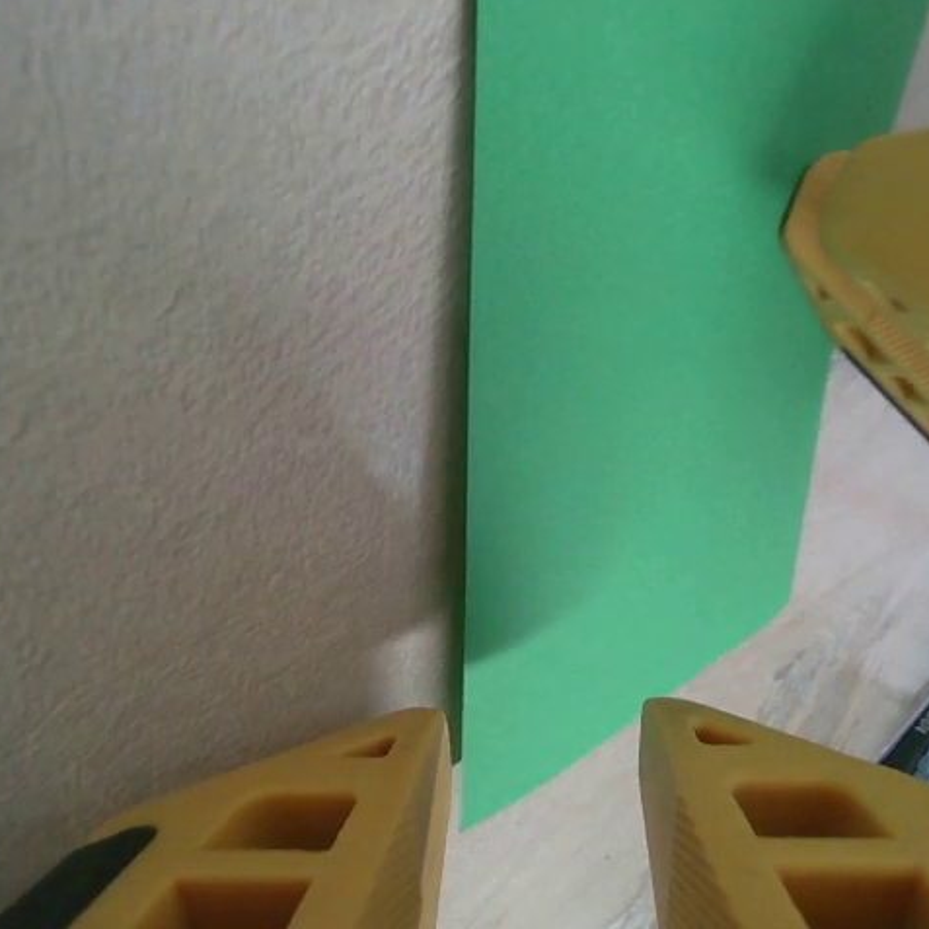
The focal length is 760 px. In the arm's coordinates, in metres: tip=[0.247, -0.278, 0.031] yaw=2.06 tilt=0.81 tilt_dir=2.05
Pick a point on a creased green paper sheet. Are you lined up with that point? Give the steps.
Creased green paper sheet: pixel (649, 353)
Spot straight below the gripper: (454, 671)
Offset right in the picture: about 0.037 m
Offset up in the picture: about 0.037 m
Picture right, in the arm's axes = (cos(yaw), sin(yaw)) = (cos(2.06), sin(2.06)) = (-0.470, 0.883)
Picture up, in the arm's axes = (-sin(yaw), cos(yaw)) = (-0.883, -0.470)
Move = offset right * picture right + offset up * picture up = 0.037 * (-0.470, 0.883) + 0.037 * (-0.883, -0.470) = (-0.050, 0.015) m
Target = tip + move = (0.247, -0.278) + (-0.050, 0.015) = (0.197, -0.263) m
Length of the move = sqrt((-0.050)^2 + 0.015^2) = 0.052 m
Lined up (within 0.02 m)? 0.052 >= 0.02, so no
